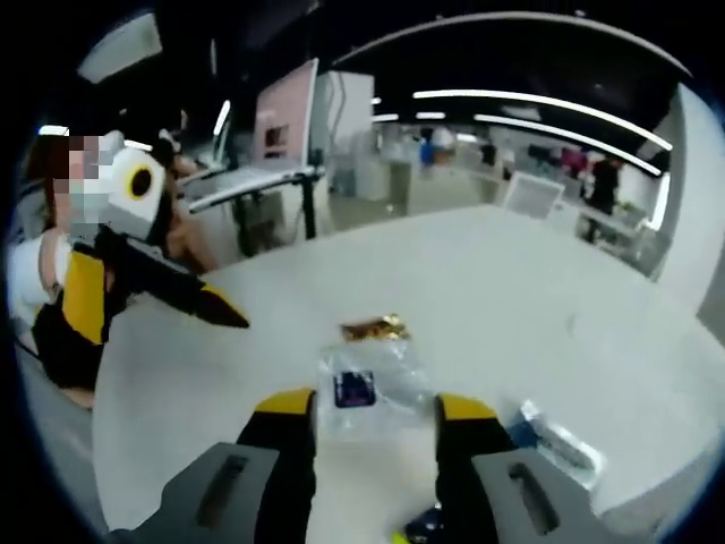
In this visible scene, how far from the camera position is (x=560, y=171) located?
2.922 metres

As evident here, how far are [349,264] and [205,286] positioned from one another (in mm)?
241

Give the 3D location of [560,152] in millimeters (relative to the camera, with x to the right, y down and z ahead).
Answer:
(3176, -2267, 2786)

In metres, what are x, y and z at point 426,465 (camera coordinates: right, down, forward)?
(0.035, 0.129, 0.132)

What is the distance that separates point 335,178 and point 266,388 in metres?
4.005

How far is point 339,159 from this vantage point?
354.1 centimetres

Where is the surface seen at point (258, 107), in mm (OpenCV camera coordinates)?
(-353, -529, 513)

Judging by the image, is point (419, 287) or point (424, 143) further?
point (424, 143)

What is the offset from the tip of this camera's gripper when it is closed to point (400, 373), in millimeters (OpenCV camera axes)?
(2, -5, 0)

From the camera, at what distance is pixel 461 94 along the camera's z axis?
128.97 inches

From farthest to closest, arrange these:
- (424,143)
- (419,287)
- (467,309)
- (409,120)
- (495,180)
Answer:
(409,120)
(424,143)
(495,180)
(419,287)
(467,309)

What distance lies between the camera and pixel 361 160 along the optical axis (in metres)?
3.190

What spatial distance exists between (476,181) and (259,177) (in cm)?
231.6

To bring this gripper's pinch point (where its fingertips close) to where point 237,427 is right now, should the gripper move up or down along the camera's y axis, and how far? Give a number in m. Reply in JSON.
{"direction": "down", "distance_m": 0.062}

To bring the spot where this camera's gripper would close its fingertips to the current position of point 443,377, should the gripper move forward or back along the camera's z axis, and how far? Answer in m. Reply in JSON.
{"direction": "forward", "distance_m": 0.073}

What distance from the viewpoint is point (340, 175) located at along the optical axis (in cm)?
362.4

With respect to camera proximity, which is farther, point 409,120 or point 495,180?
point 409,120

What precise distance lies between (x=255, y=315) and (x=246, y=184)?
26.5cm

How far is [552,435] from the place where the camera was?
0.131 metres

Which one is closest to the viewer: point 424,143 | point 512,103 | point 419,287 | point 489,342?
point 489,342

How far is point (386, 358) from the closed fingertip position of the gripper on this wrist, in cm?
1.5

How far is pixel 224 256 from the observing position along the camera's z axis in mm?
1383

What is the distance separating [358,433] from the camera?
10.4cm

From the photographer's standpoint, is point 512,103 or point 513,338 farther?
point 512,103

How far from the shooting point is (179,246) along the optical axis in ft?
3.536

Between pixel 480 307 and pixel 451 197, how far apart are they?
2.376 metres

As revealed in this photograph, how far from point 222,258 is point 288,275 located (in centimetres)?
136.4
